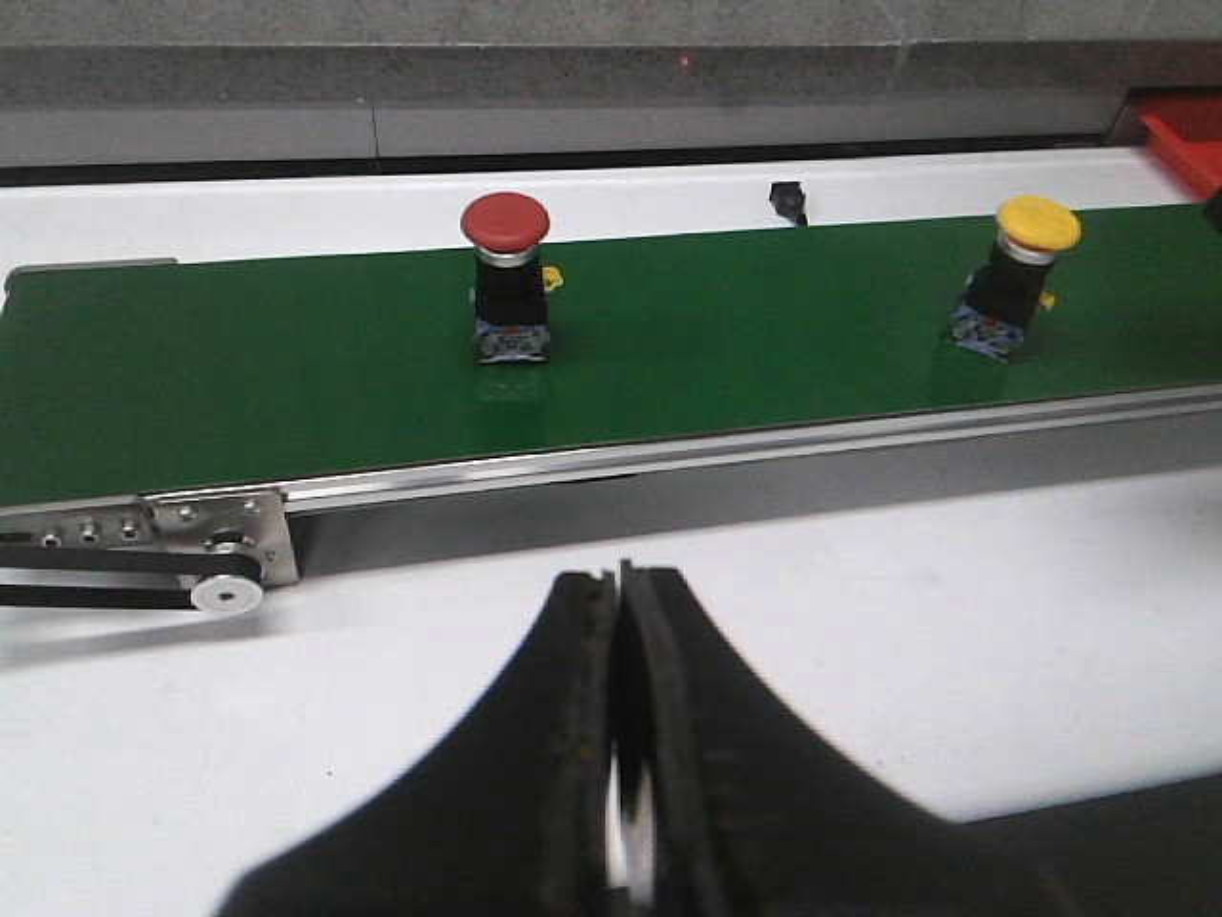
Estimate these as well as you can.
The red button at pixel <506, 220> is approximately 38 millimetres in width.
Along the camera's viewing axis, the red button at pixel <506, 220> is 404 millimetres out.
Going straight from the red button at pixel <506, 220> to the green conveyor belt at pixel <172, 377> covers 166 millimetres.
